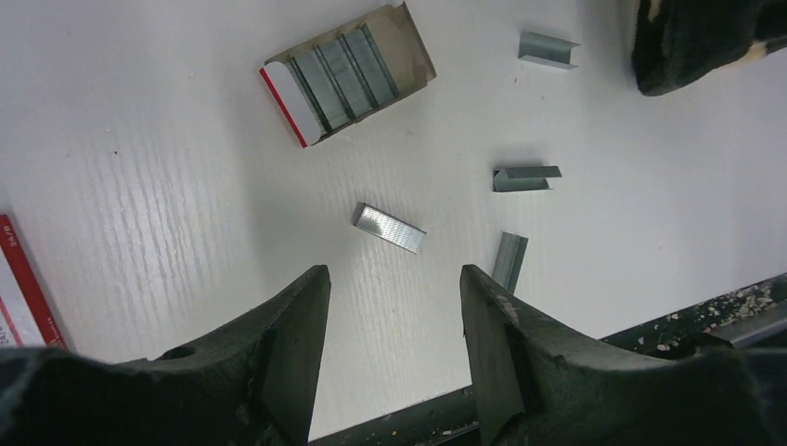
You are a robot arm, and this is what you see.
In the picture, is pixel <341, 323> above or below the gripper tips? Below
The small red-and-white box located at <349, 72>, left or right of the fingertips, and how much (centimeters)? Left by 2.1 centimeters
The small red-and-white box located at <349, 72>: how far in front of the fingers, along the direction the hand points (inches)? 3.7 inches
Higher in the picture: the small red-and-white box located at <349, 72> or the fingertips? The small red-and-white box located at <349, 72>
